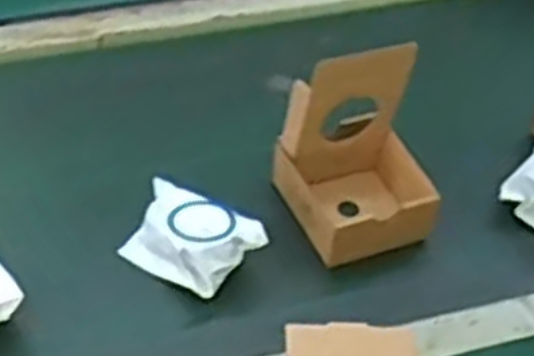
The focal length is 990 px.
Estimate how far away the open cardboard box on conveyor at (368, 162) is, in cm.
80.8
